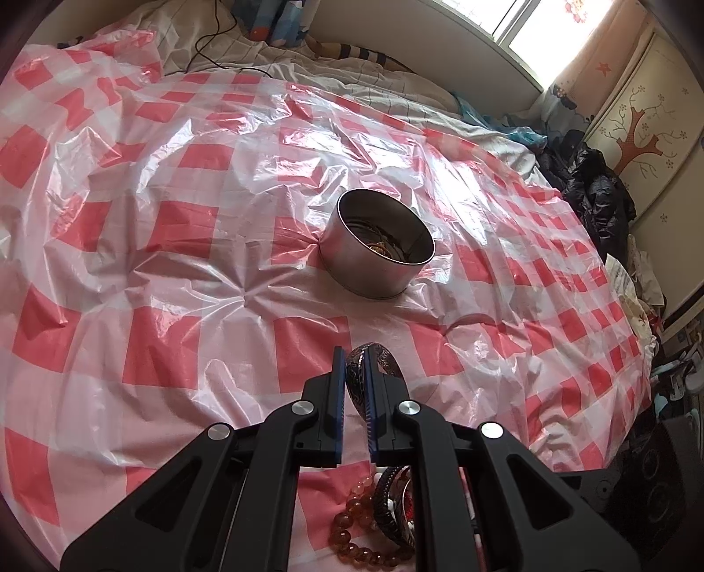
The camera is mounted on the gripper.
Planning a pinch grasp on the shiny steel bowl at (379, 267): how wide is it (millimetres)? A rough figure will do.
87 mm.
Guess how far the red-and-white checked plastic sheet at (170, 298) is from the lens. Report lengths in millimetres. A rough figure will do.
164 mm.
